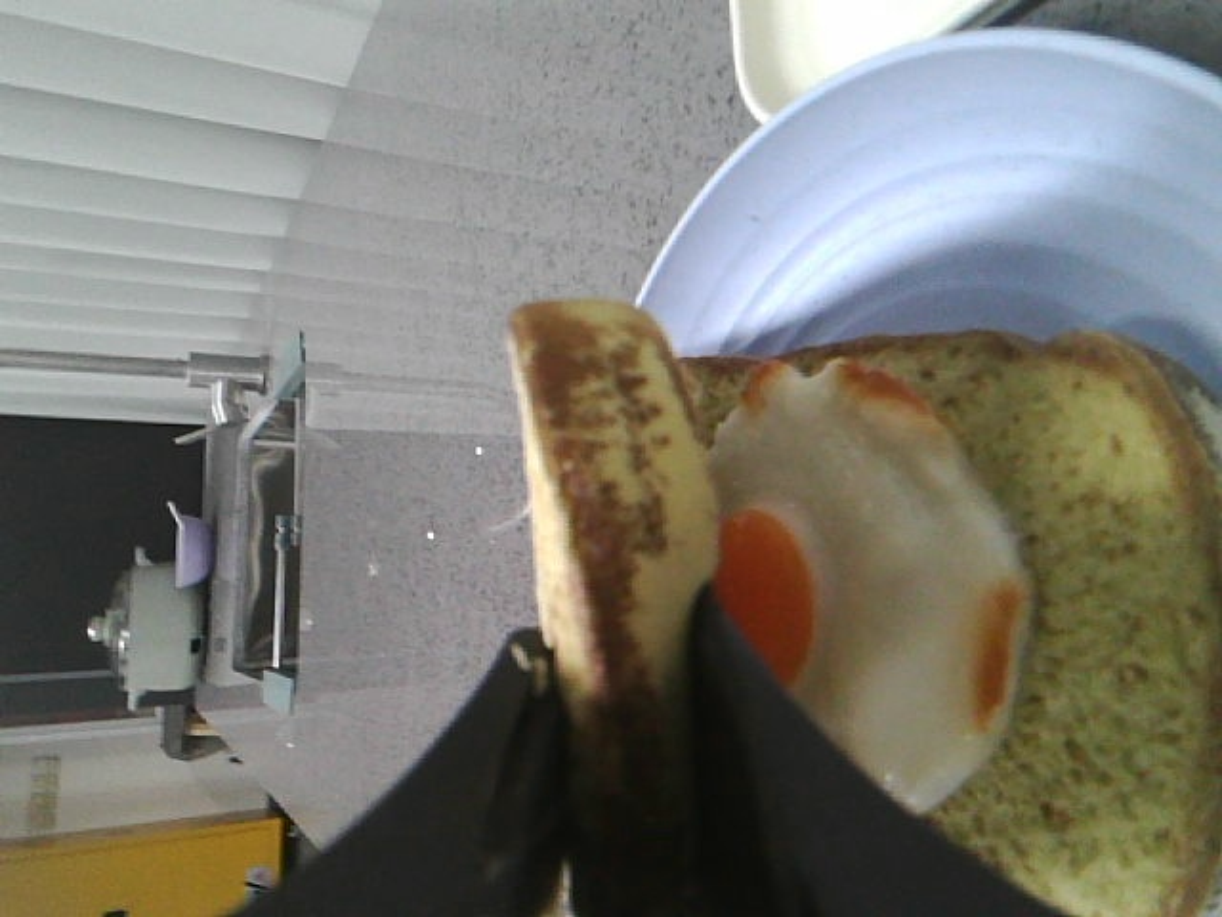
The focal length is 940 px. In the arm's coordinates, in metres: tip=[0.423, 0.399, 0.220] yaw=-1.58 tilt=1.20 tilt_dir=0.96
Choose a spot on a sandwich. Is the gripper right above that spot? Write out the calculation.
Sandwich: pixel (1072, 444)
Going straight down, the gripper lands at: (1003, 676)
Offset right in the image: about 0.013 m
Offset up in the image: about 0.034 m
Image right, in the arm's axes = (cos(yaw), sin(yaw)) = (cos(-1.58), sin(-1.58)) = (-0.009, -1.000)
Image up, in the arm's axes = (-sin(yaw), cos(yaw)) = (1.000, -0.009)
Move = offset right * image right + offset up * image up = 0.013 * (-0.009, -1.000) + 0.034 * (1.000, -0.009) = (0.034, -0.013) m
Target = tip + move = (0.423, 0.399) + (0.034, -0.013) = (0.457, 0.386) m
Length of the move = sqrt(0.034^2 + (-0.013)^2) = 0.036 m
Lined up (within 0.02 m)? 0.036 >= 0.02, so no
